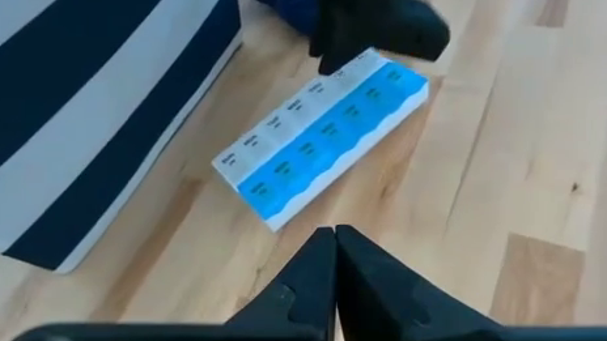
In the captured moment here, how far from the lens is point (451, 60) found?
420 mm

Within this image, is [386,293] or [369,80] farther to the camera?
[369,80]

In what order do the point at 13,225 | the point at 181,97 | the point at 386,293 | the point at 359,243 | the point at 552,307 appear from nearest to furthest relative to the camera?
the point at 386,293 → the point at 359,243 → the point at 552,307 → the point at 13,225 → the point at 181,97

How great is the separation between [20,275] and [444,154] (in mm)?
415

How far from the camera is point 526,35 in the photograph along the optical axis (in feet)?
1.36

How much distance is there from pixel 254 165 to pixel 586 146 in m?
0.27

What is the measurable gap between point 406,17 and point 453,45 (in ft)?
0.60

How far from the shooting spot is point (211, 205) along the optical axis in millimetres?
396

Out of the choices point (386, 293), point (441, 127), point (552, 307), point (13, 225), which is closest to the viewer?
point (386, 293)

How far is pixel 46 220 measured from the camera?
341mm

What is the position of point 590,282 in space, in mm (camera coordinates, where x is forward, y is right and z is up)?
(273, 185, -73)

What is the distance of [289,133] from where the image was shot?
37.7 centimetres

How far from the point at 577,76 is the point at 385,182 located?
193 millimetres

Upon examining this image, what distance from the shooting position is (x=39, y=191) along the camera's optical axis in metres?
0.32

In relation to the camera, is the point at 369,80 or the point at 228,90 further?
the point at 228,90

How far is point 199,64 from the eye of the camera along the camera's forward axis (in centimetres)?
45.8

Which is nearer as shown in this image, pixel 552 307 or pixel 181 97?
pixel 552 307

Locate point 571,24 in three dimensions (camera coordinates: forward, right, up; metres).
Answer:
(0.407, 0.257, 0.141)

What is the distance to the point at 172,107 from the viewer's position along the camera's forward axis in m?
0.44

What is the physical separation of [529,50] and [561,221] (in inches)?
7.23

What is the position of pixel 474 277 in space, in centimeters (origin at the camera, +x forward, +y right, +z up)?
(29.4, 11.8, -7.4)

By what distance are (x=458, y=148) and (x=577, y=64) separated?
0.450 feet

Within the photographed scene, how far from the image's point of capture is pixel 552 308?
0.27m
